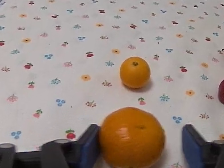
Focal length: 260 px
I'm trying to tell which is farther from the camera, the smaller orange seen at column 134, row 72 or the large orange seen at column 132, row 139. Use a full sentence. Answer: Between the smaller orange seen at column 134, row 72 and the large orange seen at column 132, row 139, the more distant from the lens is the smaller orange.
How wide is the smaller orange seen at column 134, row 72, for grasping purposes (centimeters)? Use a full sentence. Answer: The real width of the smaller orange seen at column 134, row 72 is roughly 2.5 cm.
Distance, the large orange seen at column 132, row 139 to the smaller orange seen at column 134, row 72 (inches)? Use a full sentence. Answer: The distance separating the large orange seen at column 132, row 139 and the smaller orange seen at column 134, row 72 is roughly 3.0 in.
